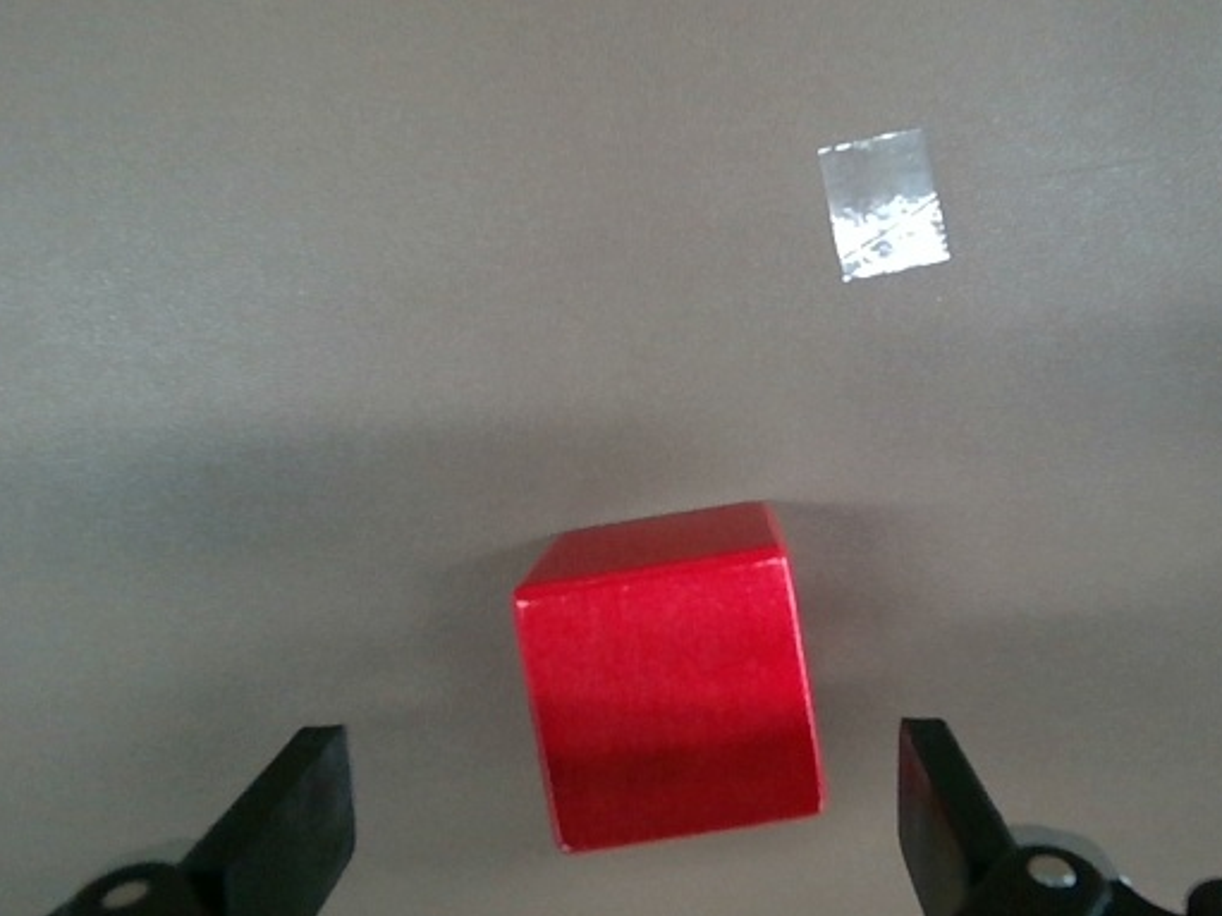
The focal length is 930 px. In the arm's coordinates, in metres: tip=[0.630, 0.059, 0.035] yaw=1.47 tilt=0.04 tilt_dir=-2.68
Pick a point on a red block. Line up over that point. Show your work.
Red block: pixel (670, 670)
Going straight down, the gripper lands at: (630, 741)
Offset right in the picture ≈ 0.007 m
Offset up in the picture ≈ 0.013 m
Picture right, in the arm's axes = (cos(yaw), sin(yaw)) = (cos(1.47), sin(1.47)) = (0.101, 0.995)
Picture up, in the arm's axes = (-sin(yaw), cos(yaw)) = (-0.995, 0.101)
Move = offset right × picture right + offset up × picture up = 0.007 × (0.101, 0.995) + 0.013 × (-0.995, 0.101) = (-0.012, 0.008) m
Target = tip + move = (0.630, 0.059) + (-0.012, 0.008) = (0.618, 0.067) m
Distance to move = √((-0.012)² + 0.008²) = 0.014 m
Lined up before moving (within 0.02 m)? 0.014 < 0.02, so yes
